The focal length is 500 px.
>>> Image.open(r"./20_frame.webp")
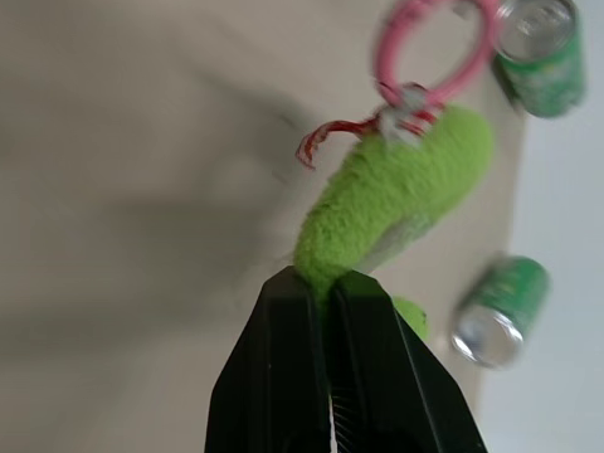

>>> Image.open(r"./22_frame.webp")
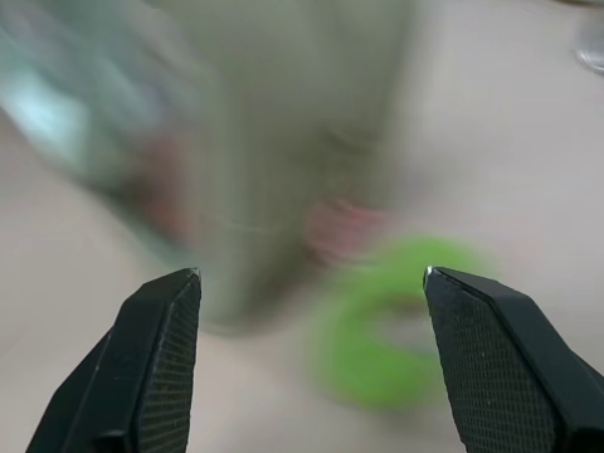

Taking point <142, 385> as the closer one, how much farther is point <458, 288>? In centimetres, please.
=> 2.8 cm
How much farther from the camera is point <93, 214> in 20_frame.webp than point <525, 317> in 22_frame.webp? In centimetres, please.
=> 3.0 cm
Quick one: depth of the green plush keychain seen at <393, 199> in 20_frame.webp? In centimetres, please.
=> 9.1 cm
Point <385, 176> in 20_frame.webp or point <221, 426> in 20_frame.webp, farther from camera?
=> point <385, 176> in 20_frame.webp
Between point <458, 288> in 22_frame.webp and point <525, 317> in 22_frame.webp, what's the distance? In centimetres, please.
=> 1.6 cm
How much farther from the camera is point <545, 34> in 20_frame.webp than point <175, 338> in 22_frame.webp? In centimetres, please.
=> 26.7 cm
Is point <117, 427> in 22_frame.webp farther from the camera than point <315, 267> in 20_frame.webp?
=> no
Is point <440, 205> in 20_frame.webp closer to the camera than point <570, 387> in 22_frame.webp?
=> no
